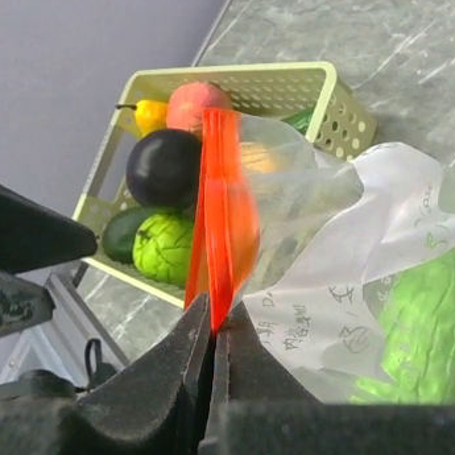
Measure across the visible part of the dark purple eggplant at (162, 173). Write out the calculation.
True size ≈ 6.7 cm
Edge pixels: (158, 206), (168, 128)
Apparent size = √((168 − 158)² + (206 − 128)²) = 79 px
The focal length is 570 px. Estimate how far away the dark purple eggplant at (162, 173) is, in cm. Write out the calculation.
Distance = focal length × true size / apparent size = 570 × 6.7 / 79 = 48.3 cm
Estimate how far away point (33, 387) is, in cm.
47.2
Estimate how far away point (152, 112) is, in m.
0.57
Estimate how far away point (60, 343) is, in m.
0.70
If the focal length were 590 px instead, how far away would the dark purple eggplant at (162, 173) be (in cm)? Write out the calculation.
Distance = focal length × true size / apparent size = 590 × 6.7 / 79 = 50.0 cm
